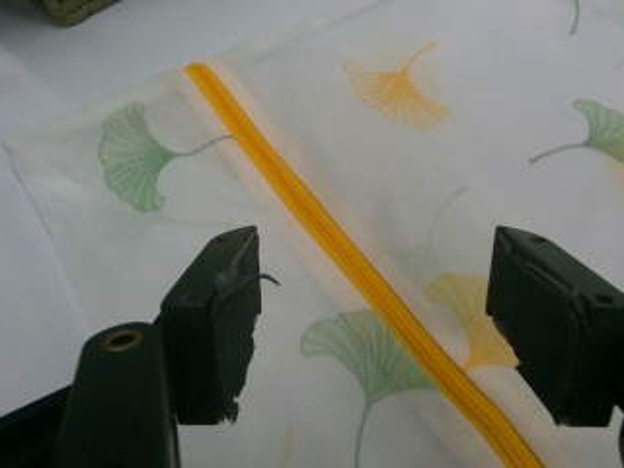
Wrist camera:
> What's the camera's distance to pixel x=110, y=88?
0.227 m
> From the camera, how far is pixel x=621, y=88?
0.205 m
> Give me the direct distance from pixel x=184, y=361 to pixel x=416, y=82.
0.189 m
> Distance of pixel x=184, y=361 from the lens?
0.070 m
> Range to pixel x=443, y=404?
0.136 m
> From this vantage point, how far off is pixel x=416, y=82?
0.213 m
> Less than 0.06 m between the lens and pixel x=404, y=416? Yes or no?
no
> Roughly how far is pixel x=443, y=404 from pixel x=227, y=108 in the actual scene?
0.164 m
